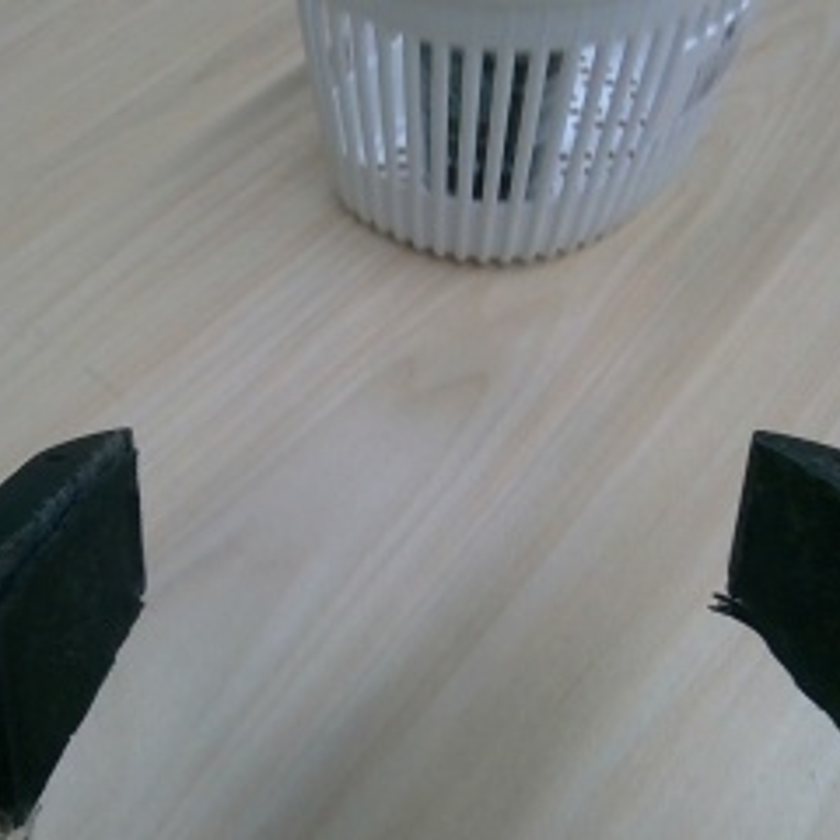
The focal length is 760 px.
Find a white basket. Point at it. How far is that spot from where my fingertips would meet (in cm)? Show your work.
Where the fingertips would meet: at (435, 470), depth: about 11.4 cm
White basket: at (498, 173), depth: about 21.7 cm
Ahead = object depth - fingertip depth = 21.7 - 11.4 = 10.3 cm
Right of the fingertips: about 2.7 cm
Down from the fingertips: about -7.8 cm
Distance = sqrt(ahead^2 + right^2 + down^2) = sqrt(10.3^2 + 2.7^2 + (-7.8)^2) = 13.2 cm
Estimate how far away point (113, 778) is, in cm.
18.1
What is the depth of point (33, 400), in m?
0.239
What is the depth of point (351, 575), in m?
0.204
